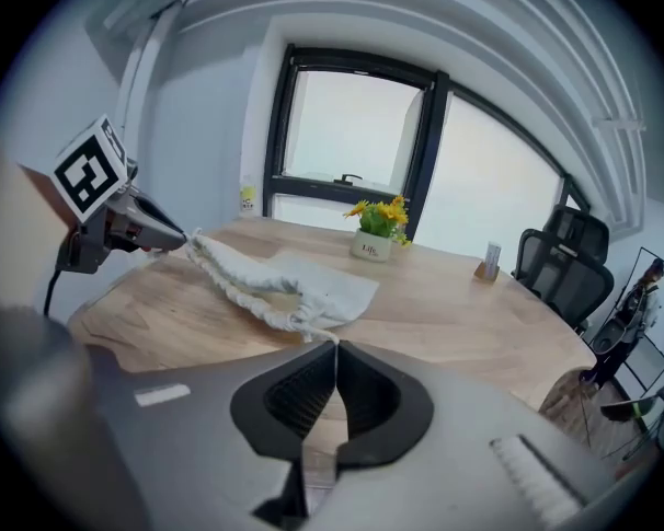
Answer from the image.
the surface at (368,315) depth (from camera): 27.8cm
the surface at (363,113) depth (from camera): 73.8cm
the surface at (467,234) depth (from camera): 96.9cm
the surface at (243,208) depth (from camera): 68.4cm
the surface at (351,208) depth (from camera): 99.3cm
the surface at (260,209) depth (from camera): 91.5cm
